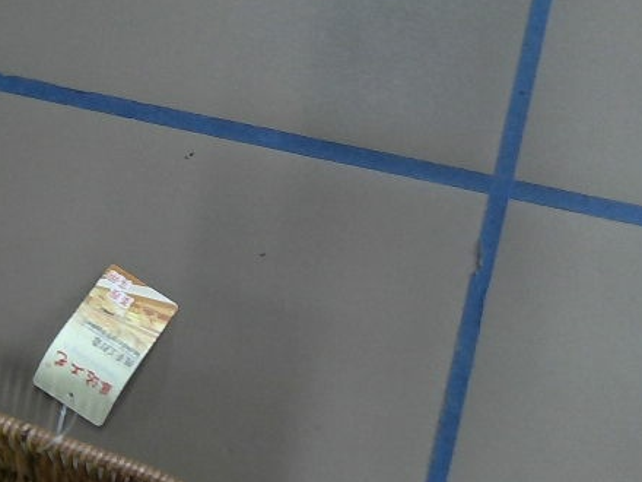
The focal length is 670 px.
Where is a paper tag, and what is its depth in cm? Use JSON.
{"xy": [85, 370], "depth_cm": 33.4}
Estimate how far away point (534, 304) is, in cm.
33.5
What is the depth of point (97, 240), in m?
0.352
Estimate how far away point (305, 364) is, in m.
0.339
